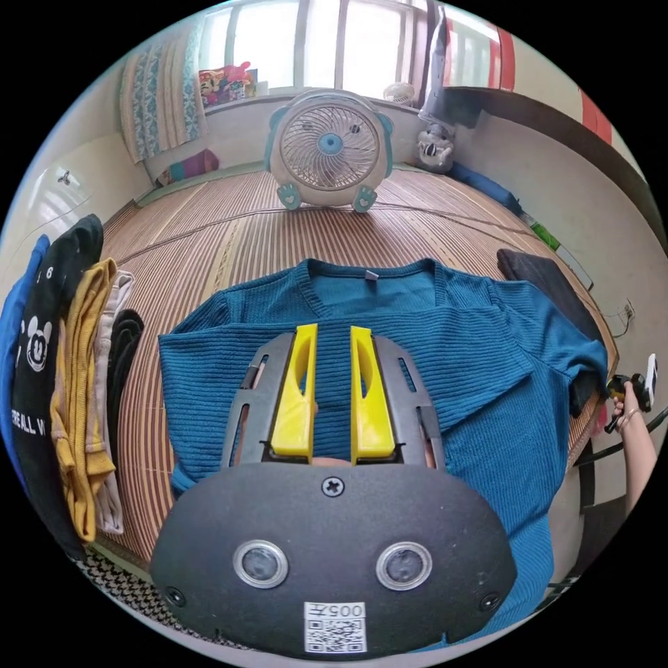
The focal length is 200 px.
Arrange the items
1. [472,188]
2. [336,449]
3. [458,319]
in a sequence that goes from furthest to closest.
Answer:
[472,188], [458,319], [336,449]

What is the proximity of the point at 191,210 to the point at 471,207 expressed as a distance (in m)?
1.203

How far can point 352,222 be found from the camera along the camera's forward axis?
1.457 ft

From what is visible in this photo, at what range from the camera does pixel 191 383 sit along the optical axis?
19.0 centimetres

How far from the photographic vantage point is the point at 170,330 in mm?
245

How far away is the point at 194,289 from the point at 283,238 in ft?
0.692

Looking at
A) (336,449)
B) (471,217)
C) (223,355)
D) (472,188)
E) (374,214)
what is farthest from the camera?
(472,188)

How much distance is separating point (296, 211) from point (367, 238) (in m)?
0.230

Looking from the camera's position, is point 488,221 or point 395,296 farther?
point 488,221

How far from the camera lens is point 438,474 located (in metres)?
0.047

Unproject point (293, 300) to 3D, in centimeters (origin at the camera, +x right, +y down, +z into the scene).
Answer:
(-6.2, -5.4, 27.6)

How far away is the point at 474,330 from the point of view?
27.1 centimetres

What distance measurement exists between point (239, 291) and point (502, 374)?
0.418 m

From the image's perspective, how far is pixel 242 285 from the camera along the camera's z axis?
0.911 ft

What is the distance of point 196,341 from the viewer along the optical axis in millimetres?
217

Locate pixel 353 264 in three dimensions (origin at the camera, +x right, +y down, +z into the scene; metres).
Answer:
(0.033, -0.135, 0.346)

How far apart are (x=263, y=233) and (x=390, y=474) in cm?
48.1

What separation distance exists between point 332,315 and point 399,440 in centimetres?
22.3

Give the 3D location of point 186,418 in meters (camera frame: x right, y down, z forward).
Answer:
(-0.162, 0.086, 0.164)

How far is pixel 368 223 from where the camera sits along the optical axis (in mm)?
447

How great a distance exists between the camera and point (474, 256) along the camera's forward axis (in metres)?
0.404

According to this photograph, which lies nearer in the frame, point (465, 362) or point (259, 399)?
point (259, 399)

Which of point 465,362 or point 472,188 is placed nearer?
point 465,362
